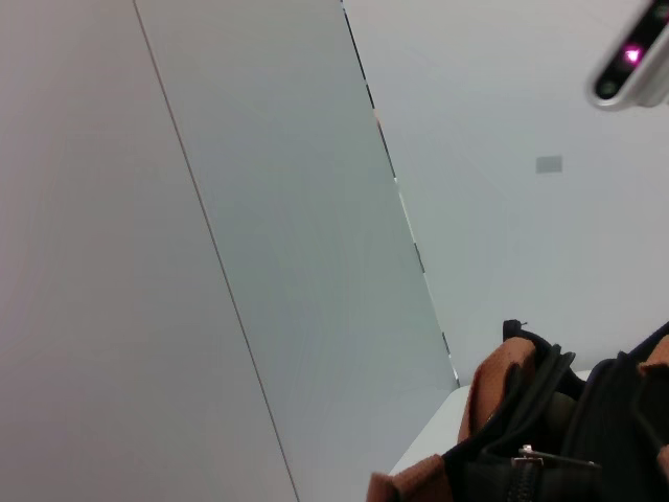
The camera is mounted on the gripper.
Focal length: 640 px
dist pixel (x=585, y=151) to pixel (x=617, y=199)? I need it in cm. 6.8 cm
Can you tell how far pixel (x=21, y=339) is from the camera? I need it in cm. 38.9 cm
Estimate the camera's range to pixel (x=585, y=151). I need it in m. 0.763 m
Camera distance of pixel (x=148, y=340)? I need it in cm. 46.9 cm
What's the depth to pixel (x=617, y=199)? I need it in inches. 29.9 in
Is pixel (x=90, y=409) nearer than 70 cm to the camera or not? Yes
